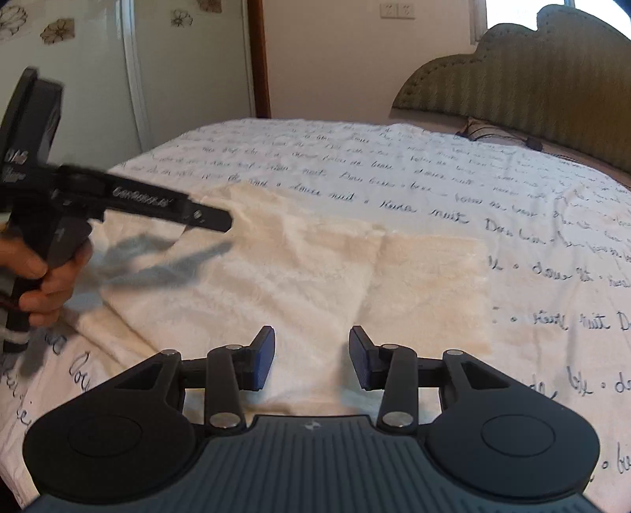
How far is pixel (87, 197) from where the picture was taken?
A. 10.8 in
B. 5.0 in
B.

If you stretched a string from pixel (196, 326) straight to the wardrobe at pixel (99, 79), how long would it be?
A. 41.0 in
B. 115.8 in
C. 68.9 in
A.

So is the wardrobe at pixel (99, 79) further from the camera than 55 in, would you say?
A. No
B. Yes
A.

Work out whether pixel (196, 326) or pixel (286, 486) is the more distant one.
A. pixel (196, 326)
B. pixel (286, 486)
A.

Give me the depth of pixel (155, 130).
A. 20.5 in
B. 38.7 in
B.

